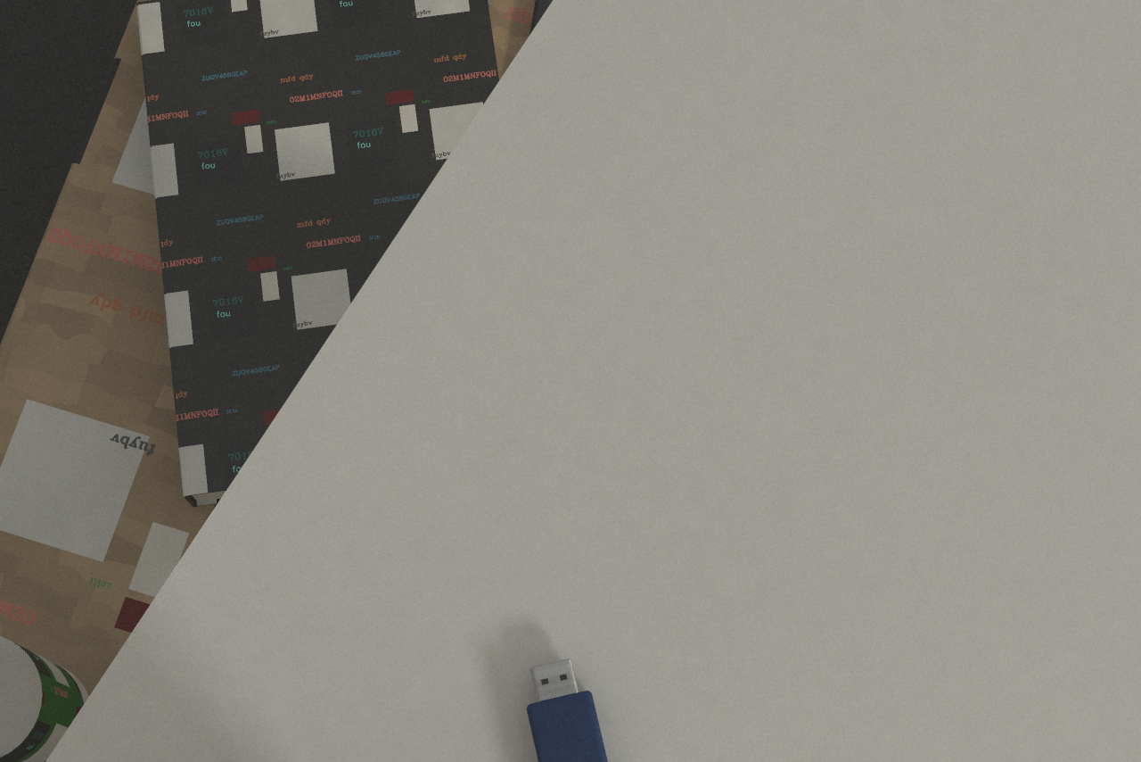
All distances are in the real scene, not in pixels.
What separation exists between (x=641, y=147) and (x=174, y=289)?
20.28 inches

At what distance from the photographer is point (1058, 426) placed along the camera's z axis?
1.305 feet

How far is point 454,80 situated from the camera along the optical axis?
918 mm

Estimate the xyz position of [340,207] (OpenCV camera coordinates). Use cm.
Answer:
(-10.5, -7.9, 90.1)

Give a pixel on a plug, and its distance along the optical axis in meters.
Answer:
(563, 716), 0.375 meters

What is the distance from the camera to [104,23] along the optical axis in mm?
1640

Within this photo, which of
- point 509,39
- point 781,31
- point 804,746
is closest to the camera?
point 804,746

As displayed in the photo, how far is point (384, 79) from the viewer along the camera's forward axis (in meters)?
0.918

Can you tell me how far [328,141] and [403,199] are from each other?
1.78 inches

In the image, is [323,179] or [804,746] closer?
[804,746]

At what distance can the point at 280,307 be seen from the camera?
889 millimetres

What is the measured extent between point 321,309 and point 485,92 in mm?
128

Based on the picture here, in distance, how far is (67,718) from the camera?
2.695ft

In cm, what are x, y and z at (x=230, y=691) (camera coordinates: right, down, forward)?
(-6.6, 6.0, 38.3)

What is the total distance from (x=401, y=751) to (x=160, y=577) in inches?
20.56

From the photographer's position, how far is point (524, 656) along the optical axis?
385mm

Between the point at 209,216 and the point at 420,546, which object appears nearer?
the point at 420,546

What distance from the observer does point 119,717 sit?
0.382m
